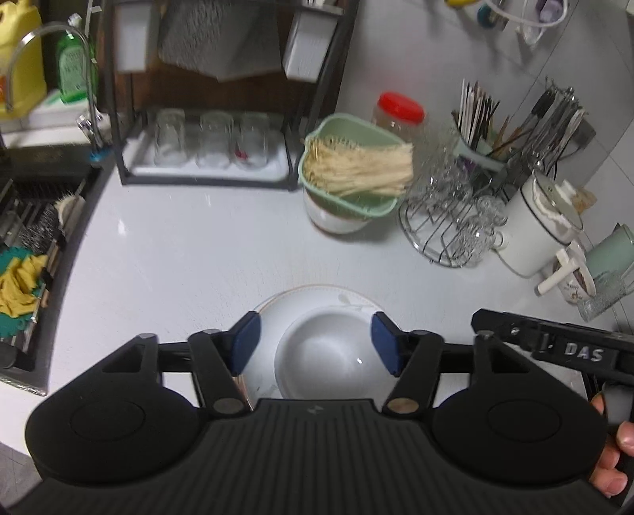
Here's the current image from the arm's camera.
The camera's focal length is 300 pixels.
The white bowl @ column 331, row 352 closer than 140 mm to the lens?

no

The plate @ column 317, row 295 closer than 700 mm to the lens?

yes

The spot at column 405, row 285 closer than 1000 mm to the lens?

yes

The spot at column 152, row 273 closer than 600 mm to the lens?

yes

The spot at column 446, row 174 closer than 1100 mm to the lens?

yes

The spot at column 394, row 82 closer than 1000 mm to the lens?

yes

